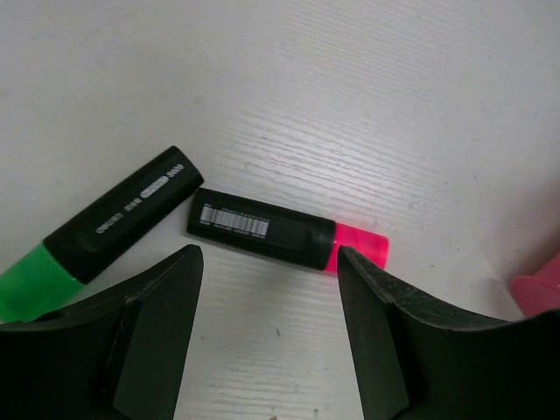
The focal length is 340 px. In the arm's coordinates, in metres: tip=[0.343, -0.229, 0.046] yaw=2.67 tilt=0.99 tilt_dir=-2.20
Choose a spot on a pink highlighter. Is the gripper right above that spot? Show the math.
Pink highlighter: pixel (271, 232)
Where the gripper would land: (260, 251)
Offset right in the image ≈ 0.005 m
Offset up in the image ≈ 0.009 m
Image right, in the arm's axes = (cos(yaw), sin(yaw)) = (cos(2.67), sin(2.67)) = (-0.891, 0.454)
Image up, in the arm's axes = (-sin(yaw), cos(yaw)) = (-0.454, -0.891)
Move = offset right * image right + offset up * image up = 0.005 * (-0.891, 0.454) + 0.009 * (-0.454, -0.891) = (-0.009, -0.006) m
New position = tip + move = (0.343, -0.229) + (-0.009, -0.006) = (0.334, -0.235) m
Length of the move = sqrt((-0.009)^2 + (-0.006)^2) = 0.011 m
Lined up (within 0.02 m)? 0.011 < 0.02, so yes
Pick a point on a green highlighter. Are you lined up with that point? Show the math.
Green highlighter: pixel (95, 236)
Where the gripper would land: (260, 251)
Offset right in the image ≈ -0.074 m
Offset up in the image ≈ 0.007 m
Image right, in the arm's axes = (cos(yaw), sin(yaw)) = (cos(2.67), sin(2.67)) = (-0.891, 0.454)
Image up, in the arm's axes = (-sin(yaw), cos(yaw)) = (-0.454, -0.891)
Move = offset right * image right + offset up * image up = -0.074 * (-0.891, 0.454) + 0.007 * (-0.454, -0.891) = (0.063, -0.040) m
New position = tip + move = (0.343, -0.229) + (0.063, -0.040) = (0.406, -0.269) m
Length of the move = sqrt(0.063^2 + (-0.040)^2) = 0.075 m
Lined up (within 0.02 m)? 0.075 >= 0.02, so no
